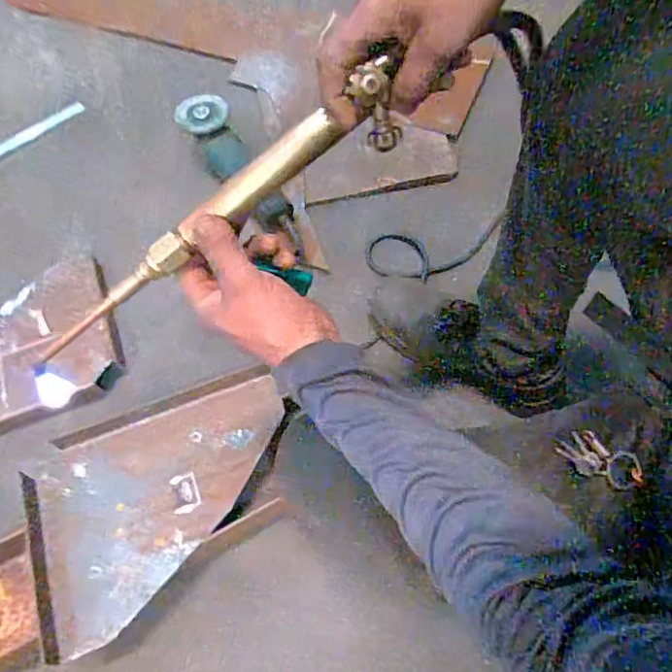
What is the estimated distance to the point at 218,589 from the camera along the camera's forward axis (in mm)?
719

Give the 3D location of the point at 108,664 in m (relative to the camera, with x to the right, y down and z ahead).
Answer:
(-0.279, 0.402, 0.678)

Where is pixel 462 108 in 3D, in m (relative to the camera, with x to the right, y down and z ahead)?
(0.111, -0.199, 0.484)

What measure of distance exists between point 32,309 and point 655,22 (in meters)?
0.865

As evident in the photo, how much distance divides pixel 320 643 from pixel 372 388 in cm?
49.2

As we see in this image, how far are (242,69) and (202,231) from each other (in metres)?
0.870

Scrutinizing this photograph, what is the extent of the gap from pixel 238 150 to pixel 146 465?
23.79 inches

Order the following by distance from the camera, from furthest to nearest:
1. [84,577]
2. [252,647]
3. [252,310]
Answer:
[252,647]
[84,577]
[252,310]

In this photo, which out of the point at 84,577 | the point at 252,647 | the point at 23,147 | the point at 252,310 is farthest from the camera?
the point at 23,147

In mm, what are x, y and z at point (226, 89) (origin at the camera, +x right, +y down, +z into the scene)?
(-227, -511, 1151)

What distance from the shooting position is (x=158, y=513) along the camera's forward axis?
2.194 ft

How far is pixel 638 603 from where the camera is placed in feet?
1.284

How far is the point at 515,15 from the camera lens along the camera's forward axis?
39.8 centimetres

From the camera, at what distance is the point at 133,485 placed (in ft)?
2.251

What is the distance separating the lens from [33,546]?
0.638 meters

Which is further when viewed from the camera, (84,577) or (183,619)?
(183,619)

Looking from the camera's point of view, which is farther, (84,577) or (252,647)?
(252,647)

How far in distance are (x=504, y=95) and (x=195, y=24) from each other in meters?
0.841

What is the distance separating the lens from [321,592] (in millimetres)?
734

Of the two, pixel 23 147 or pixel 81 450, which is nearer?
pixel 81 450

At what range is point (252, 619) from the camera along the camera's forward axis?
71.4 centimetres

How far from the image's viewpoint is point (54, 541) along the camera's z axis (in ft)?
2.108

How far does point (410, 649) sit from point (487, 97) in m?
0.647
